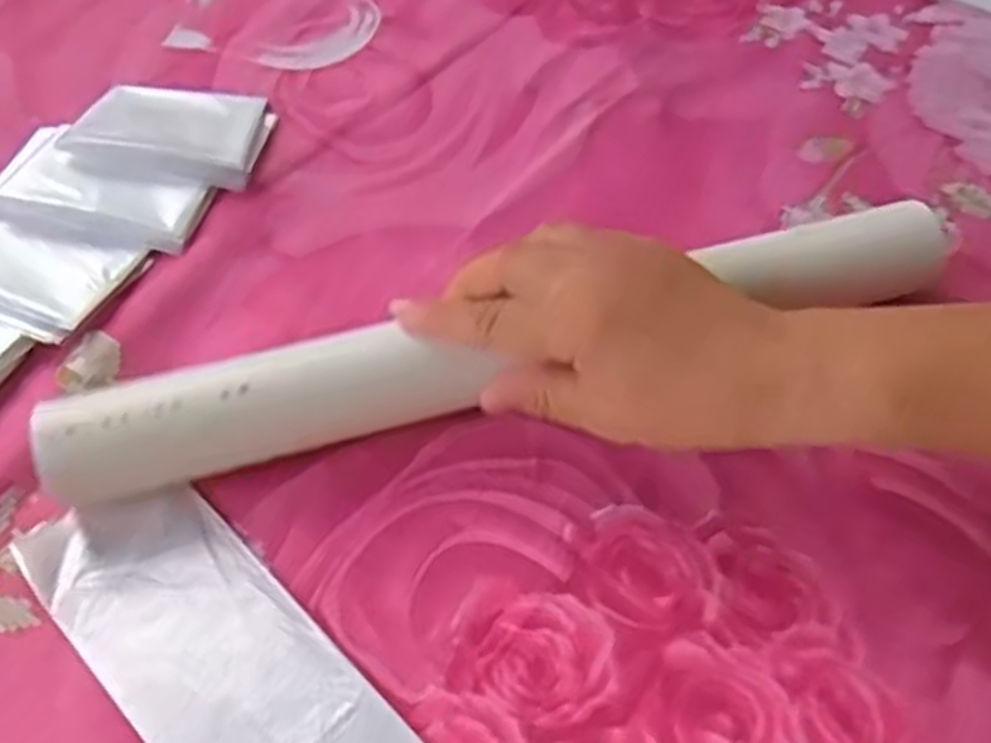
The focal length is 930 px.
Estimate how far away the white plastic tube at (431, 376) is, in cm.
35.8
